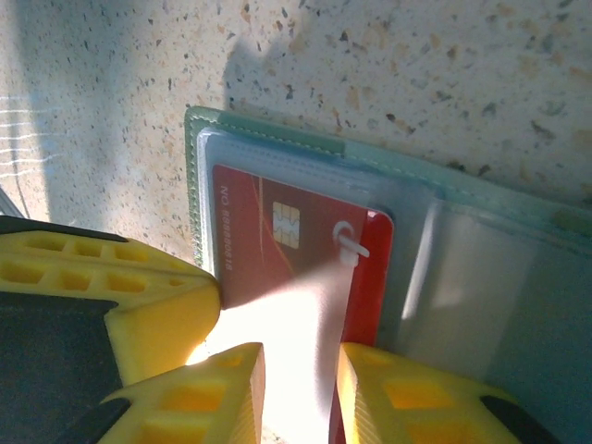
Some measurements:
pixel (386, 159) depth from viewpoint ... 77 mm.
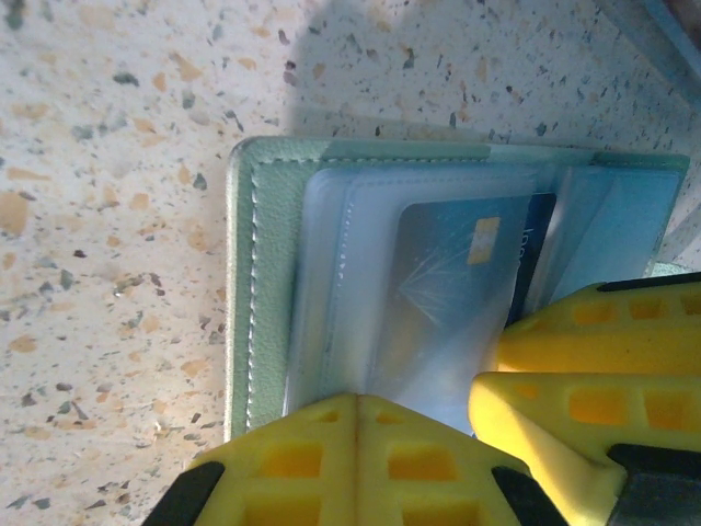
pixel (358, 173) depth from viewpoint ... 71 mm.
